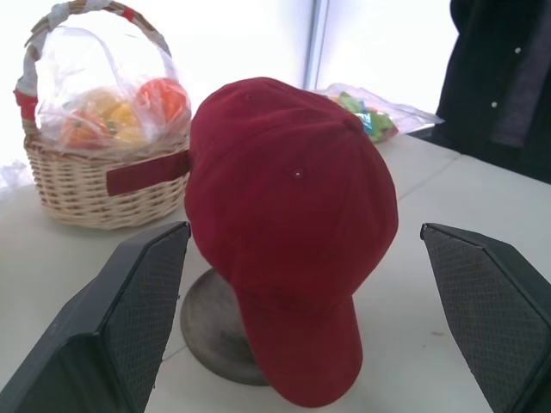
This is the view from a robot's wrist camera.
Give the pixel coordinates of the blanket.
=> No blanket in this image
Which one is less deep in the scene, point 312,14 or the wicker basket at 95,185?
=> wicker basket at 95,185
